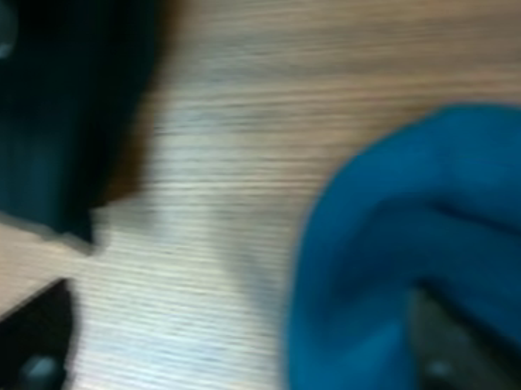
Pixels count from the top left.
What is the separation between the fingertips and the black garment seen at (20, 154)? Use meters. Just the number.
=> 0.071
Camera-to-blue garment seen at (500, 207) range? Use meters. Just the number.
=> 0.119
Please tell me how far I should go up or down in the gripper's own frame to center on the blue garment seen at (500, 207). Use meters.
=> 0.004 up
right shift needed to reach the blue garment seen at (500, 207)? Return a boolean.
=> True
